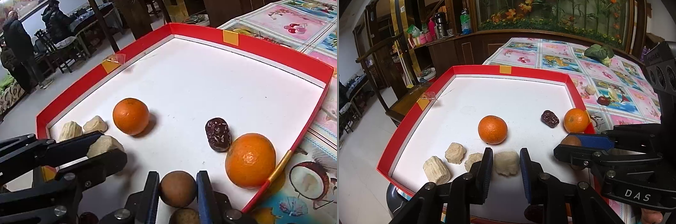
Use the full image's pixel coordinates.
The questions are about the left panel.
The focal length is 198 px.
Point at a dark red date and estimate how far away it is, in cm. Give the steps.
Location: (218, 134)
Endpoints: (214, 118), (224, 152)
Apparent span = √((224 − 214)² + (152 − 118)²) = 35 px
Actual span ≈ 2.6 cm
Distance from the camera = focal length × actual span ÷ apparent span = 198 × 2.6 ÷ 35 = 14.7 cm
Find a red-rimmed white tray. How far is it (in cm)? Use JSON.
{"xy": [251, 41], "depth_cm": 20.3}
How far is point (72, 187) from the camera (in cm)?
9.6
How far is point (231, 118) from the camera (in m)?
0.165
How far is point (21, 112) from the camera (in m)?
2.602
